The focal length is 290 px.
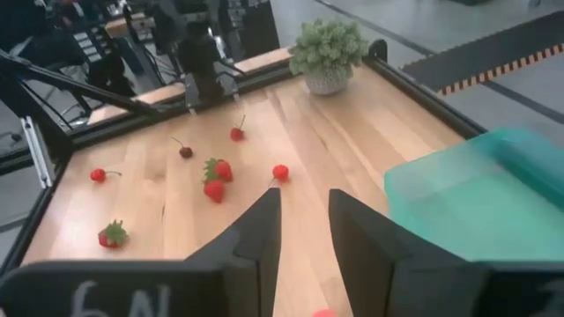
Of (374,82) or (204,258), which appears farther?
(374,82)

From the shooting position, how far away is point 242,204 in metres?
0.43

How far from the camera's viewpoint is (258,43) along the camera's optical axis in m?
2.44

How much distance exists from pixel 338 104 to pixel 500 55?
7.821ft

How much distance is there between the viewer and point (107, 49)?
1704mm

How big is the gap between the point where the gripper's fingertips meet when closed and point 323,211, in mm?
294

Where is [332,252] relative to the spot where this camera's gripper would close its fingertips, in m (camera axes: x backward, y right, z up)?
(-0.238, 0.052, -0.097)

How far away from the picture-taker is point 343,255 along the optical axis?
0.09m

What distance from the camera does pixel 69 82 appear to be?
0.57 m

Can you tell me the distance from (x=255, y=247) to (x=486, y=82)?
2489mm

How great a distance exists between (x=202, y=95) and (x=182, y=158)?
17.5cm

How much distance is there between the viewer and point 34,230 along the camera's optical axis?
0.50 metres

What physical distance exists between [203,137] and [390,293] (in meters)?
0.56

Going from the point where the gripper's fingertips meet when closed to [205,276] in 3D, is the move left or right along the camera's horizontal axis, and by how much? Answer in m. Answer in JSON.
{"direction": "left", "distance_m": 0.020}

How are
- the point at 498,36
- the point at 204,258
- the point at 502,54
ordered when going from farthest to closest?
the point at 498,36, the point at 502,54, the point at 204,258

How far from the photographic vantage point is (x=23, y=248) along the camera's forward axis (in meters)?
0.46

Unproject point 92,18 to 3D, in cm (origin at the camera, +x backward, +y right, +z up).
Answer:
(-164.8, -109.8, 80.8)

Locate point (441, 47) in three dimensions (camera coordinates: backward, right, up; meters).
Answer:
(-2.477, 1.393, 0.959)

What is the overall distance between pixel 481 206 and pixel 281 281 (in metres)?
0.26

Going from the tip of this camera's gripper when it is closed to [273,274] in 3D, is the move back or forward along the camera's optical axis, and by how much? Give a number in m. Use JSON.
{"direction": "back", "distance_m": 0.032}

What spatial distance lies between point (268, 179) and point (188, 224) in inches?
5.50

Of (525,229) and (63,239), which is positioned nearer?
(525,229)

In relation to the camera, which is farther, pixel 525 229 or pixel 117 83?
pixel 117 83

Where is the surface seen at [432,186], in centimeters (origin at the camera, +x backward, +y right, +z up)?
(-37.0, 19.6, -3.8)

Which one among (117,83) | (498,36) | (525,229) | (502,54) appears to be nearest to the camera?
(525,229)

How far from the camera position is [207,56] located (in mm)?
613

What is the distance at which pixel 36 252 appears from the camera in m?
0.45
